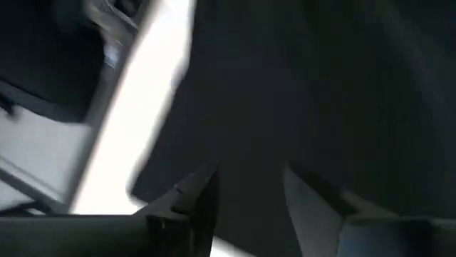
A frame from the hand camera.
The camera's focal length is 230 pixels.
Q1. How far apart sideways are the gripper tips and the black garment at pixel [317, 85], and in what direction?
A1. Right by 2.8 in.

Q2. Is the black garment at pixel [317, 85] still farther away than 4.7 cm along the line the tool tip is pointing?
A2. Yes.

